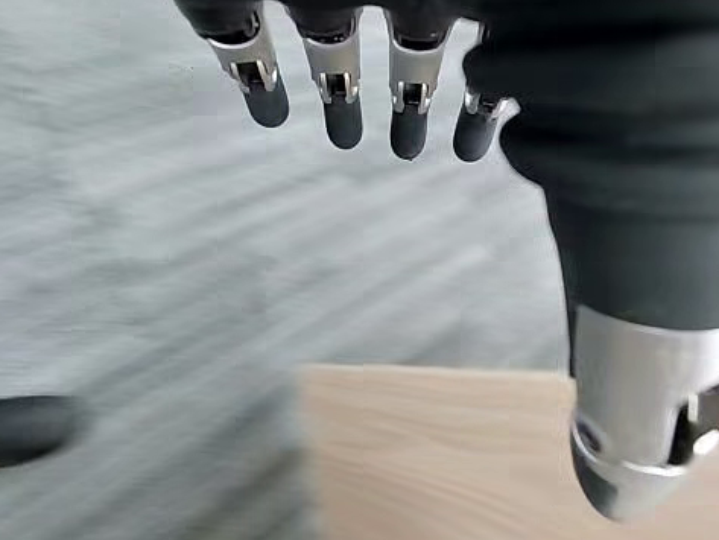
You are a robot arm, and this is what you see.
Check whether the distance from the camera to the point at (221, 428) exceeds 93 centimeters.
No.
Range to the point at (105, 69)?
60.0 centimeters.
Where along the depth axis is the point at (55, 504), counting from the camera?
50.4 centimeters.
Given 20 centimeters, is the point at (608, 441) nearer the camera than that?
Yes.
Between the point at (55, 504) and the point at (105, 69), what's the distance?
49.8 centimeters.
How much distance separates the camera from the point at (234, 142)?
66.2 centimeters.
